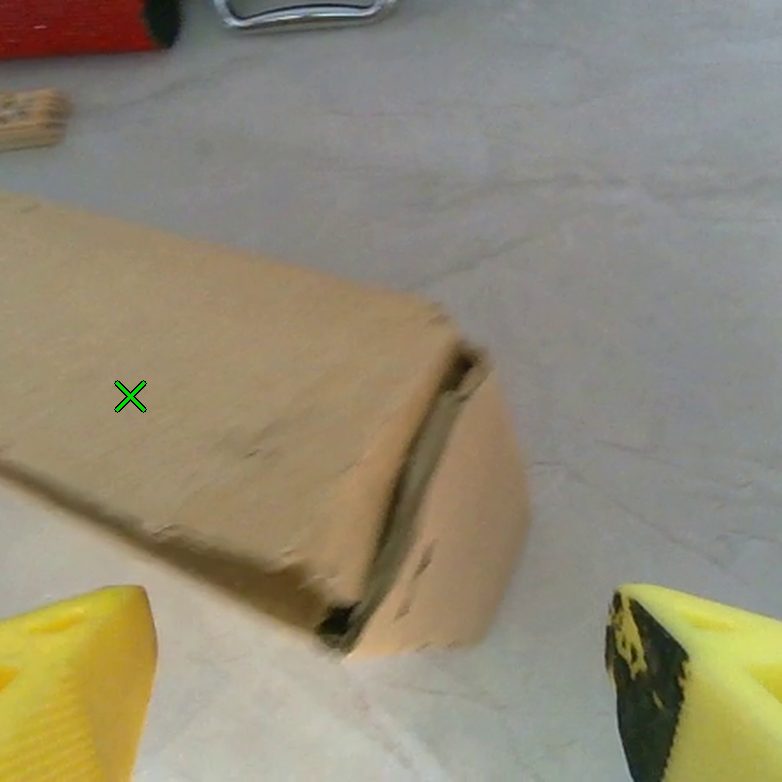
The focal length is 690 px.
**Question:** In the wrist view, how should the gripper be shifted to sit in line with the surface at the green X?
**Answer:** Shift it 1.5 in to the left and 0.8 in up.

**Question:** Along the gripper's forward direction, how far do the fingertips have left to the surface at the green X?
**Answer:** Around 1.0 in to go.

